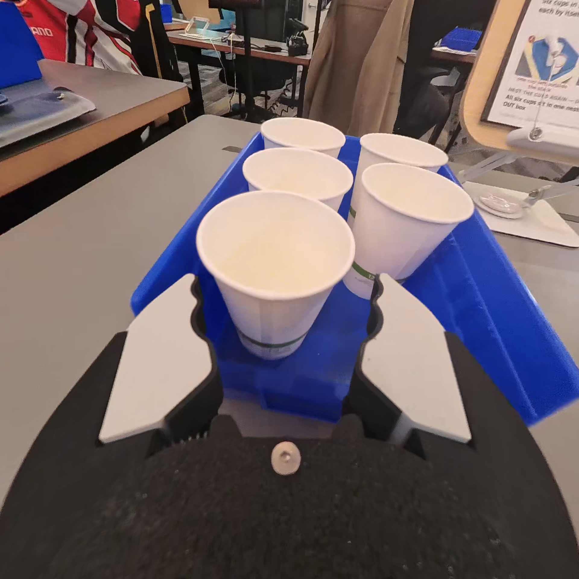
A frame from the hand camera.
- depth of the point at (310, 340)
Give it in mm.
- 223 millimetres
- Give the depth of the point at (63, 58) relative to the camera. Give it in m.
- 0.699 metres
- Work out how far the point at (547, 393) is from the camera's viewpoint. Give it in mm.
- 121 millimetres
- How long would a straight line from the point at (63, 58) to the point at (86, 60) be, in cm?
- 5.5 centimetres
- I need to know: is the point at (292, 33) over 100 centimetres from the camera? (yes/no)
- yes
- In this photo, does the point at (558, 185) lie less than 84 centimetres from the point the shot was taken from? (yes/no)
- yes
